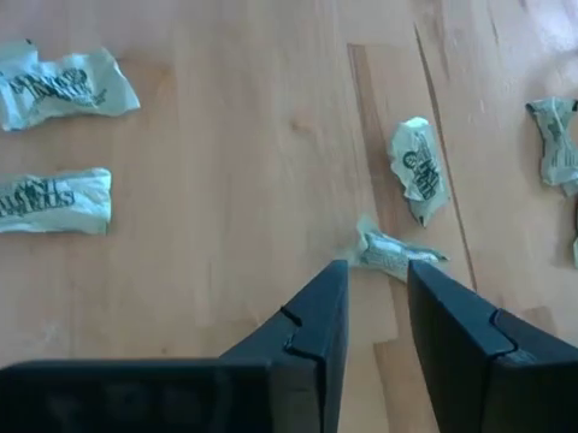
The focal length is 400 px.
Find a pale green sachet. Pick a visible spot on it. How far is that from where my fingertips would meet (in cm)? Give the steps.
Where the fingertips would meet: pixel (387, 281), depth ~ 10.9 cm
Pale green sachet: pixel (60, 202), depth ~ 15.1 cm
Ahead = object depth - fingertip depth = 15.1 - 10.9 = 4.2 cm
Right of the fingertips ~ -12.2 cm
Down from the fingertips ~ -2.3 cm
Distance = sqrt(ahead**2 + right**2 + down**2) = sqrt(4.2**2 + (-12.2)**2 + (-2.3)**2) = 13.1 cm
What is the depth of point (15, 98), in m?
0.146
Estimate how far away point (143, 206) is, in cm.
16.6
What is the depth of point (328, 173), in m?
0.192
